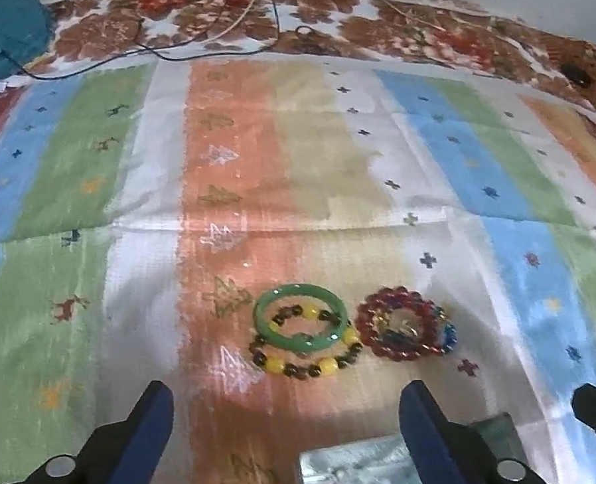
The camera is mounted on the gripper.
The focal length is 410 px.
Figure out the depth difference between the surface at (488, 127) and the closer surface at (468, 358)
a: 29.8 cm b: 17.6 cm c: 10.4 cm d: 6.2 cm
a
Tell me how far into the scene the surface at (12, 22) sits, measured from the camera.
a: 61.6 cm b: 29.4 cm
a
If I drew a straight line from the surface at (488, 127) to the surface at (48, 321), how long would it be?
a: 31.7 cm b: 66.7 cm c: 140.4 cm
b
